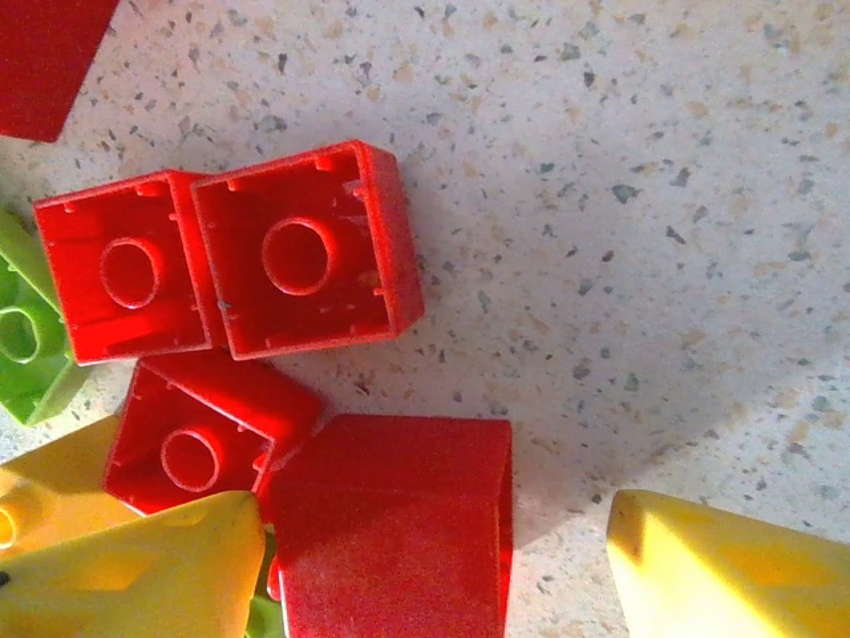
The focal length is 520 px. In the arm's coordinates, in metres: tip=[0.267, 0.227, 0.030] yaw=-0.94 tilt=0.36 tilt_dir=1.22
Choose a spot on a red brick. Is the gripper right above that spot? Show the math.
Red brick: pixel (393, 532)
Where the gripper would land: (434, 517)
Gap right in the picture ≈ -0.004 m
Gap up in the picture ≈ 0.003 m
Picture right, in the arm's axes = (cos(yaw), sin(yaw)) = (cos(-0.94), sin(-0.94)) = (0.590, -0.808)
Picture up, in the arm's axes = (-sin(yaw), cos(yaw)) = (0.808, 0.590)
Move = gap right × picture right + gap up × picture up = -0.004 × (0.590, -0.808) + 0.003 × (0.808, 0.590) = (0.000, 0.005) m
Goal = tip + move = (0.267, 0.227) + (0.000, 0.005) = (0.267, 0.232) m
Length of the move = √(0.000² + 0.005²) = 0.005 m
Lined up (within 0.02 m)? 0.005 < 0.02, so yes
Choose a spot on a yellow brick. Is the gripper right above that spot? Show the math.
Yellow brick: pixel (40, 512)
Where the gripper would land: (434, 517)
Gap right in the picture ≈ -0.078 m
Gap up in the picture ≈ -0.004 m
Picture right, in the arm's axes = (cos(yaw), sin(yaw)) = (cos(-0.94), sin(-0.94)) = (0.590, -0.808)
Picture up, in the arm's axes = (-sin(yaw), cos(yaw)) = (0.808, 0.590)
Move = gap right × picture right + gap up × picture up = -0.078 × (0.590, -0.808) + (-0.004) × (0.808, 0.590) = (-0.049, 0.061) m
Goal = tip + move = (0.267, 0.227) + (-0.049, 0.061) = (0.218, 0.288) m
Length of the move = √((-0.049)² + 0.061²) = 0.078 m
Lined up (within 0.02 m)? 0.078 ≥ 0.02, so no
